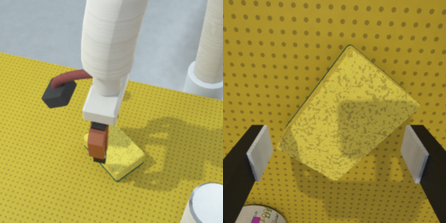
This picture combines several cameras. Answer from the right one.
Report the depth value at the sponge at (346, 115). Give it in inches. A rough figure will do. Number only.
5

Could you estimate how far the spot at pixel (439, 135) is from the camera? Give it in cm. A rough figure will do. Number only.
18

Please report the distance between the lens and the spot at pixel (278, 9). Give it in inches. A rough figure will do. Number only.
5

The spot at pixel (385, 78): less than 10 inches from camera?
Yes

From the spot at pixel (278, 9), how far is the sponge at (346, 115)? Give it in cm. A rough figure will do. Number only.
9

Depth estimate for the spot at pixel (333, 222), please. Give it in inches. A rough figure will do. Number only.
10

